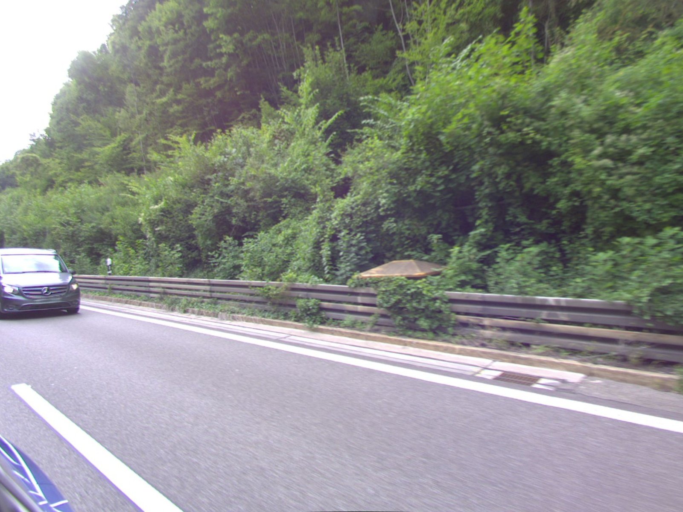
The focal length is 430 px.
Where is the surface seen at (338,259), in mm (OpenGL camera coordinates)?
(-55, -76, -9790)

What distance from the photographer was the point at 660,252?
17.3ft

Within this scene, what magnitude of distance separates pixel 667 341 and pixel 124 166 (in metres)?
40.6

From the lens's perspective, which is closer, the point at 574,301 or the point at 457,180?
the point at 574,301

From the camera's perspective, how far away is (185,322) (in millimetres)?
10883

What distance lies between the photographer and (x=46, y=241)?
84.5 feet

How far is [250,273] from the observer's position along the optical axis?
11734 millimetres

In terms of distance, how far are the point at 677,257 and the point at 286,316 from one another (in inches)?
275

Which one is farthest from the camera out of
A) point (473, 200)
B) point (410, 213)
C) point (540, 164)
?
point (473, 200)

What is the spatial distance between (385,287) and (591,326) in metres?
3.27

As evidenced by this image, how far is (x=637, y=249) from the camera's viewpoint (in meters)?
5.40

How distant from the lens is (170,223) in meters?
16.2

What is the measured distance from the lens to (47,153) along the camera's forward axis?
5785cm

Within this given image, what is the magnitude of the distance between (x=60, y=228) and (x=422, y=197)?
22.7 m

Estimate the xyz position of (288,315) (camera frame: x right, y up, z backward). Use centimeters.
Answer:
(-115, -127, -939)

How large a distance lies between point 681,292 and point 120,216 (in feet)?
71.0

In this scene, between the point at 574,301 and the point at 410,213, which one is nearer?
the point at 574,301

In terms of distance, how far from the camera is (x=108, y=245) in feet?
73.2

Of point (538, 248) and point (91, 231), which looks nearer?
point (538, 248)

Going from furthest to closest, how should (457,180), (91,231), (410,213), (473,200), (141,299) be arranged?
(91,231)
(141,299)
(473,200)
(410,213)
(457,180)

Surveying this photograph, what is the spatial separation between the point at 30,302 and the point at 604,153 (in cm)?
1572

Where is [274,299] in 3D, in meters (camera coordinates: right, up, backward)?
(-1.49, -0.94, -9.62)

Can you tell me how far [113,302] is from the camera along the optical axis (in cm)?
1590
